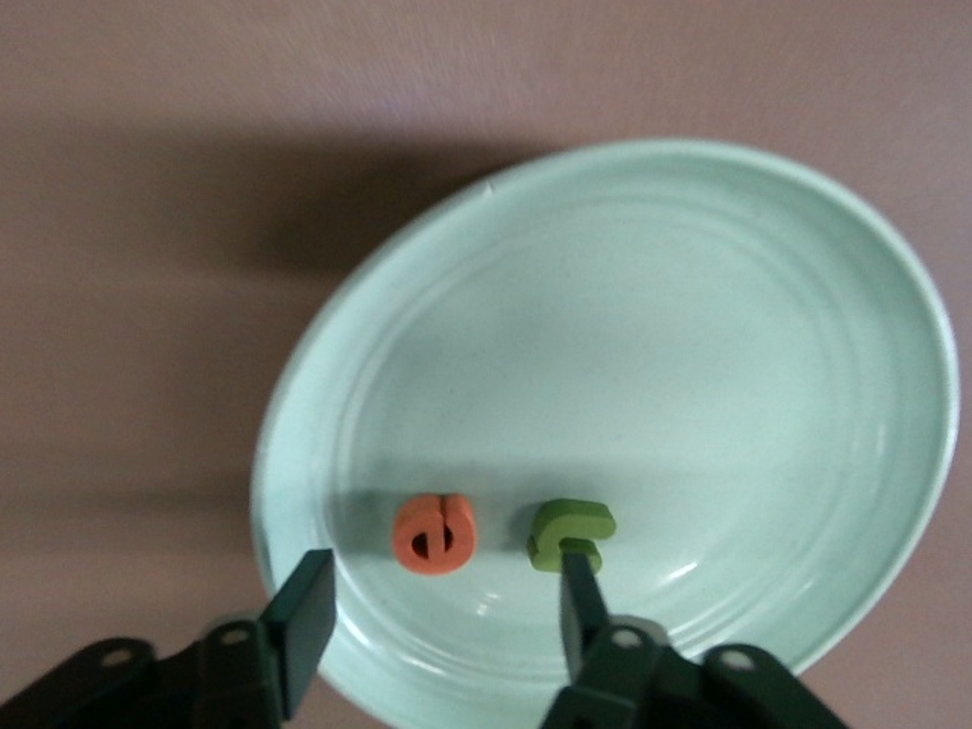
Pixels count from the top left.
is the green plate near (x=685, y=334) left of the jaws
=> No
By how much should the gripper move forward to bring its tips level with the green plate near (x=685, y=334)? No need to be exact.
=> Estimated 0.01 metres.
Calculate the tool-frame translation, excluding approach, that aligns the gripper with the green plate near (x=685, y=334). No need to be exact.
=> The gripper should go 0.07 metres to the right and 0.07 metres up.
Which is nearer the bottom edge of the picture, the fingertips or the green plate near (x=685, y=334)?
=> The fingertips are closer to the bottom edge than the green plate near (x=685, y=334).
